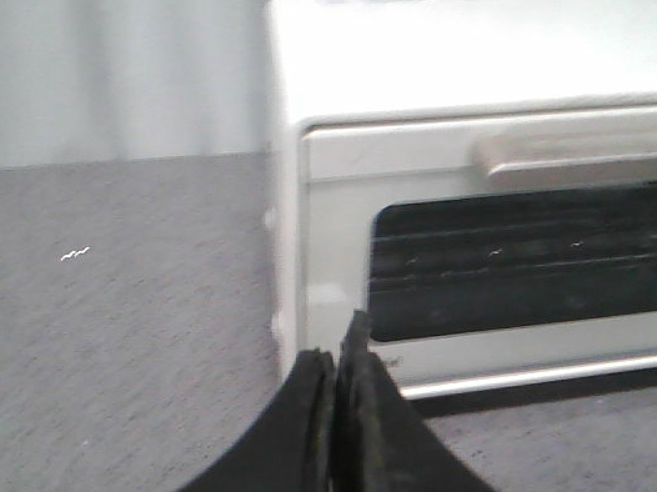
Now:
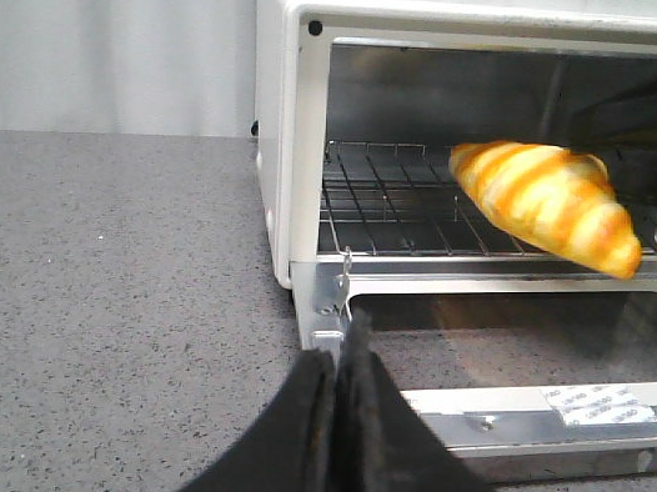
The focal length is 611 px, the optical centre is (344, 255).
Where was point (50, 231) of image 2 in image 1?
[51, 313]
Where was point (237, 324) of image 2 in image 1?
hidden
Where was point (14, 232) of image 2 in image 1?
[12, 318]
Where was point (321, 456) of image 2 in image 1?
on the gripper
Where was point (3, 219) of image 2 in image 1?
[0, 298]
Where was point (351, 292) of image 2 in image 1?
hidden
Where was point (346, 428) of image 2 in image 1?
on the gripper
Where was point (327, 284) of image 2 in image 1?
hidden
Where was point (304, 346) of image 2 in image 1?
out of view
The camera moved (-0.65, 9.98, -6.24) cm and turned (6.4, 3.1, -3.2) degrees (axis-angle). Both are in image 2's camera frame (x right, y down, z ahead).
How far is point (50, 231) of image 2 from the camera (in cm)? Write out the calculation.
Match in image 1: (51, 313)
Lens distortion: small
With the camera's turn undone = (51, 313) rotated by (-6.4, -3.1, 3.2) degrees = (-1, 367)
Disparity in y = 367 − 231 = 136 px
Pixels from centre = 367 − 255 = 112 px
Depth = (focal length × move down − pixels from centre × move ahead) / disparity = (611 × 9.98 − 112 × (-6.24)) / 136 = (6097.78 − (-698.88)) / 136 = 6796.66 / 136 = 50.0 cm
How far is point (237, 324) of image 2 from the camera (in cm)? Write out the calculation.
Match in image 1: hidden, so can't triangulate
Estimated depth ≈ 40.9 cm
